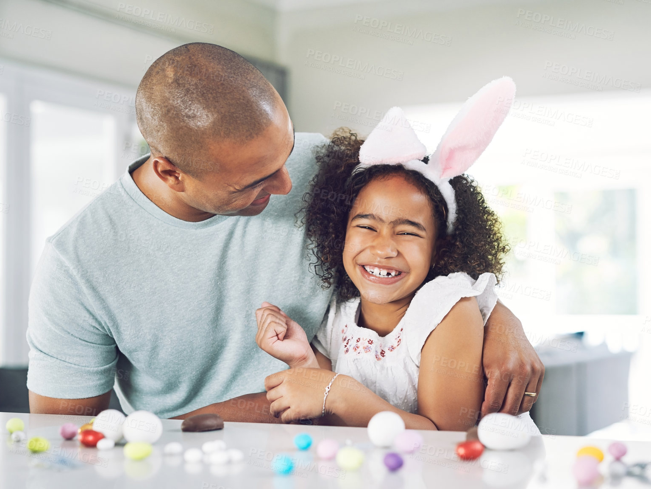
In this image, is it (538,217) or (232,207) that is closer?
(232,207)

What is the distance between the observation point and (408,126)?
3.82 ft

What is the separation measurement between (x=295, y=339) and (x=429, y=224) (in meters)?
0.33

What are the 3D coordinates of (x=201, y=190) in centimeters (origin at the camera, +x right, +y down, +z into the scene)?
(-21, -9, 104)

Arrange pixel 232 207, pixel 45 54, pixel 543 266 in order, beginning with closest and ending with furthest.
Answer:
pixel 232 207 < pixel 45 54 < pixel 543 266

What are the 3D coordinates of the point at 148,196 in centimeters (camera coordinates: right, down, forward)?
(-34, -9, 118)

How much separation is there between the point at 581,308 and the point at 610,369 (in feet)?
7.44

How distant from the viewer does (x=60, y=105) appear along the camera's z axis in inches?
144

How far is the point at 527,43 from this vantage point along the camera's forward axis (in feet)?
14.1

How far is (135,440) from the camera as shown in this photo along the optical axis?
72cm

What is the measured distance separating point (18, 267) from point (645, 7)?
4206 millimetres

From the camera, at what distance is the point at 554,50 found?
4.21 m

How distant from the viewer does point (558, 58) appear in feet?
13.8

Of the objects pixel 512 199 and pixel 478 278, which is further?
pixel 512 199

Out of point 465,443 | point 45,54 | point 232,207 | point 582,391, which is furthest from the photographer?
point 45,54

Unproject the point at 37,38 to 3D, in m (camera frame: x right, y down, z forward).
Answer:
(-1.60, -1.14, 3.40)

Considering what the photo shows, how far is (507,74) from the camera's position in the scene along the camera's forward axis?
4.44 m

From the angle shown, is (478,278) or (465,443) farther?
(478,278)

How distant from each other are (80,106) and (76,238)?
2974mm

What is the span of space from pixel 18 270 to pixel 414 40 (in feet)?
10.4

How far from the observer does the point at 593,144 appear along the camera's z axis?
16.0ft

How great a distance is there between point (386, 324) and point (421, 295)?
0.13m

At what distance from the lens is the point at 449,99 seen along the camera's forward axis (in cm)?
451
